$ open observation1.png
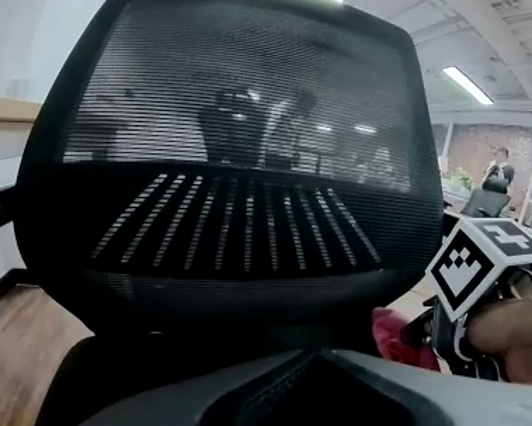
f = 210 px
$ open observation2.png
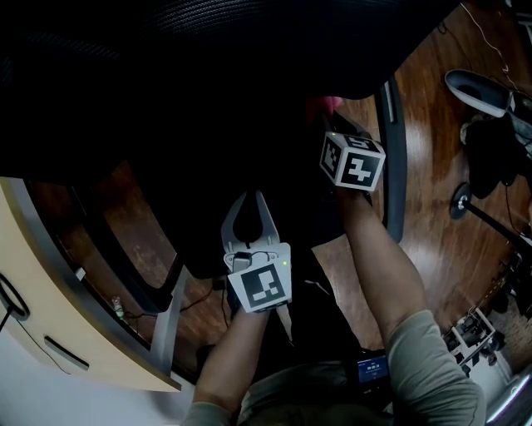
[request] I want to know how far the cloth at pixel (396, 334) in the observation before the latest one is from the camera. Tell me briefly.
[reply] Looks like 223 mm.
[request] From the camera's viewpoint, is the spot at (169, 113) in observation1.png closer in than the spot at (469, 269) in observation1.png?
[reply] no
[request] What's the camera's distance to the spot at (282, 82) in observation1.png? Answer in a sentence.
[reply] The spot at (282, 82) in observation1.png sits about 232 mm away.
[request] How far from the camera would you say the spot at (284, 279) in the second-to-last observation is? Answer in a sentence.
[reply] It's roughly 240 mm from the lens.
